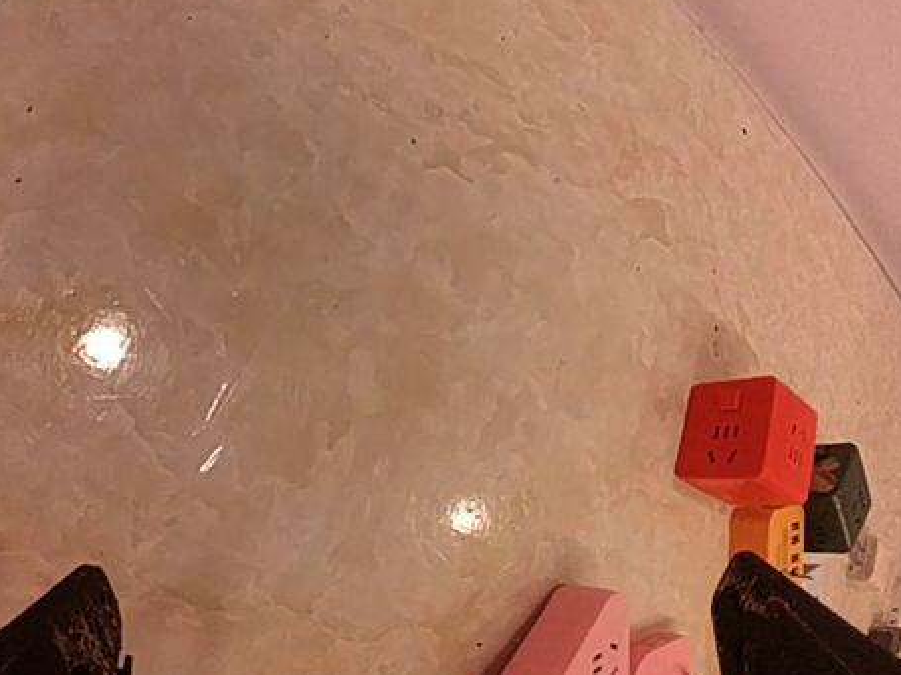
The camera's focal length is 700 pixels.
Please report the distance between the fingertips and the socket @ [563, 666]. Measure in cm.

21.1

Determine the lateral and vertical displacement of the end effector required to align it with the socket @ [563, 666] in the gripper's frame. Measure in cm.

right by 6.5, down by 17.8

